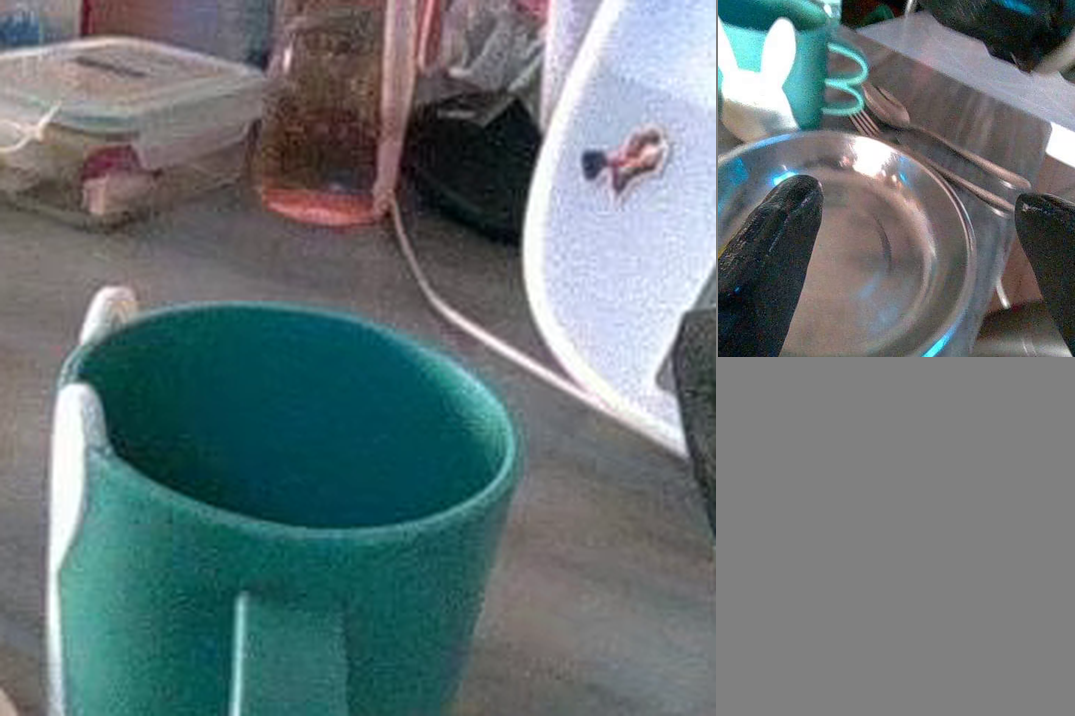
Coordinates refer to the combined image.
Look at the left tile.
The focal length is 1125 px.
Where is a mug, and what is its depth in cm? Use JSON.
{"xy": [279, 566], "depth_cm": 16.2}
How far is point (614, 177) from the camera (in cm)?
39.6
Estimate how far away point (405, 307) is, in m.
0.475
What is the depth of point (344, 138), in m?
0.557
